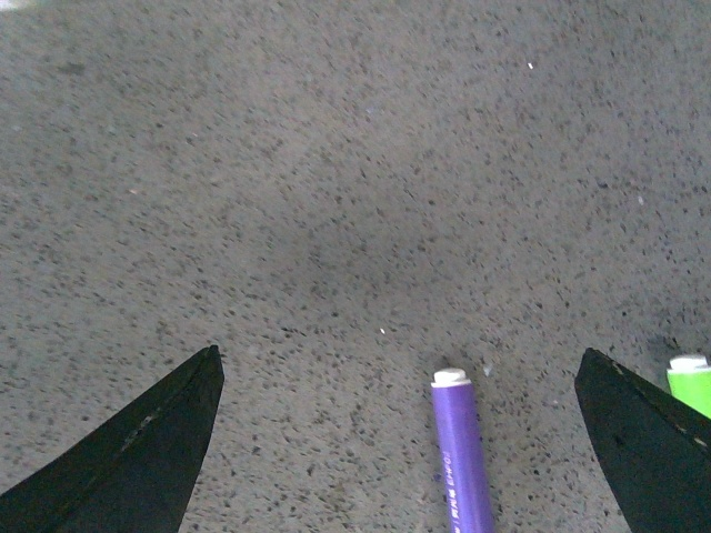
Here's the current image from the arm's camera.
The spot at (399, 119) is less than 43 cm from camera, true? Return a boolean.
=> True
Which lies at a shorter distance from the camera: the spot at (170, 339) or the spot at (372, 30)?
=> spot at (170, 339)
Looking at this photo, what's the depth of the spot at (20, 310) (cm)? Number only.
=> 19.4
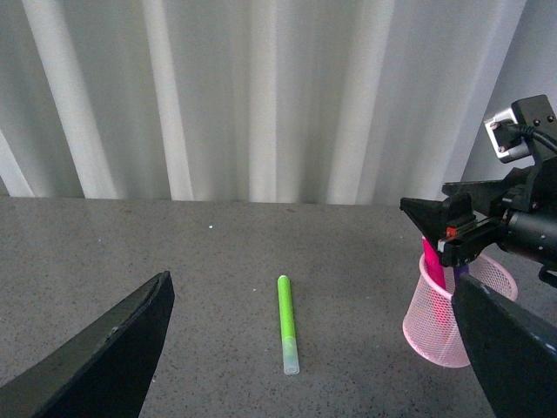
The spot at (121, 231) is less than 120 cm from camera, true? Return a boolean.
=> True
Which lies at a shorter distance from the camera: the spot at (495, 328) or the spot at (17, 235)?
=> spot at (495, 328)
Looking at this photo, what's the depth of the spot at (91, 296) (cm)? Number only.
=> 43.3
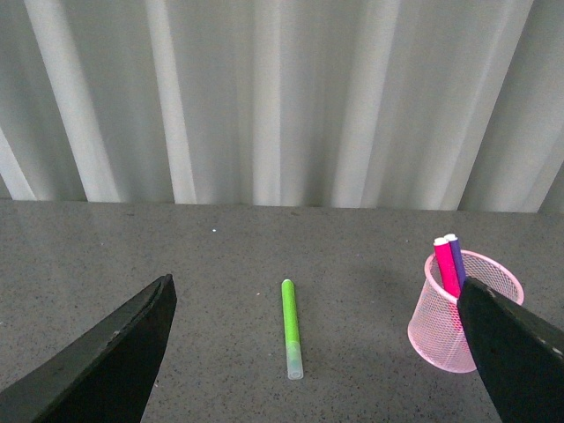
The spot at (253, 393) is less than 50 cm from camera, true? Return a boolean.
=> True
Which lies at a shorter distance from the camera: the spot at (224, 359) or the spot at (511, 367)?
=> spot at (511, 367)
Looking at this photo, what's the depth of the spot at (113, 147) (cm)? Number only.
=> 58.7
